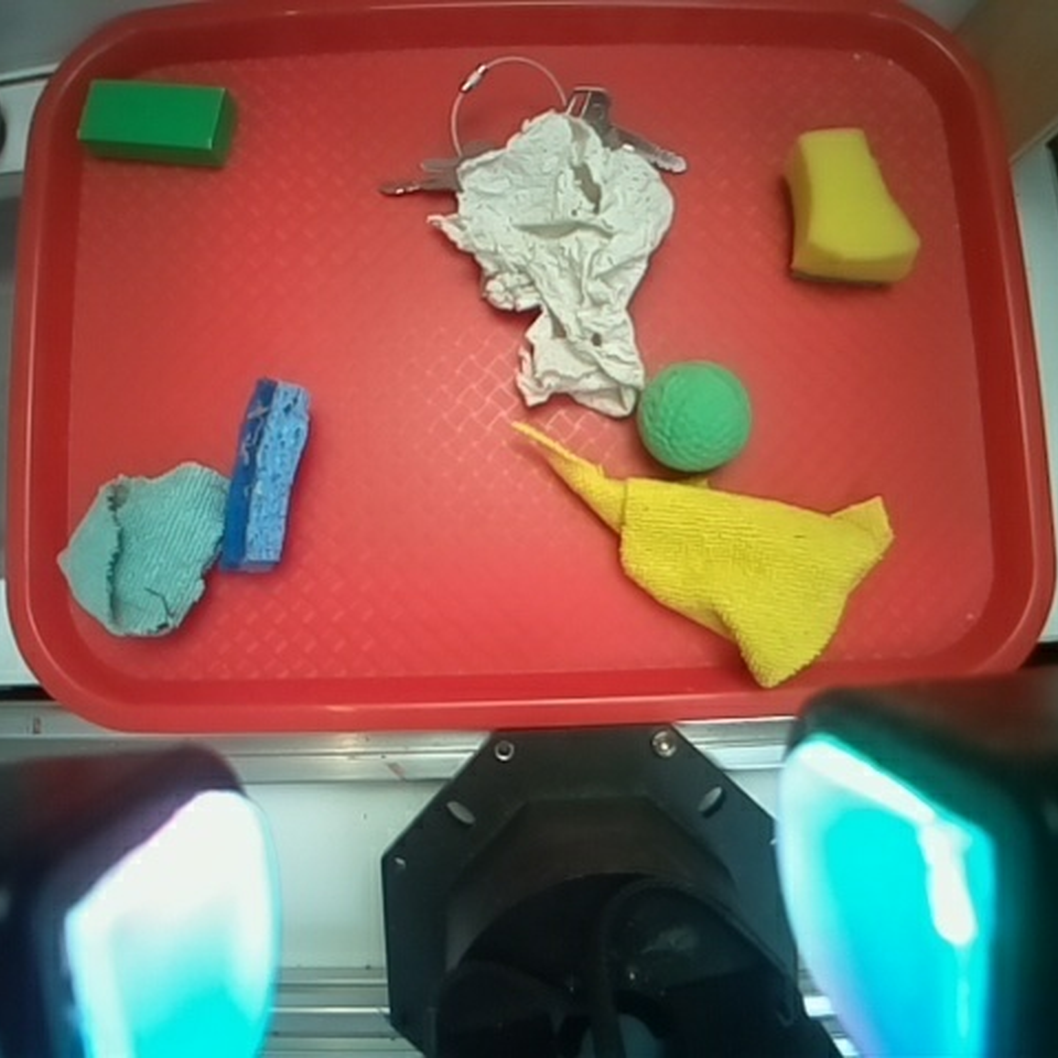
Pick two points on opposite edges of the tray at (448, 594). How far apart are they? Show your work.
Physical size ≈ 39.6 cm
Edges: (14, 365), (1034, 365)
Size in the image = 1034 - 14 = 1020 px
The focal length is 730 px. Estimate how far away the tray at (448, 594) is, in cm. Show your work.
Depth = focal length × physical size / size in the image = 730 × 39.6 / 1020 = 28.3 cm
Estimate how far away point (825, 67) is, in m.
0.29
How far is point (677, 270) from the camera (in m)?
0.29
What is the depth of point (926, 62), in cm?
28.8
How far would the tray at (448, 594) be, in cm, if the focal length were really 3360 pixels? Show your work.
Depth = focal length × physical size / size in the image = 3360 × 39.6 / 1020 = 130.4 cm
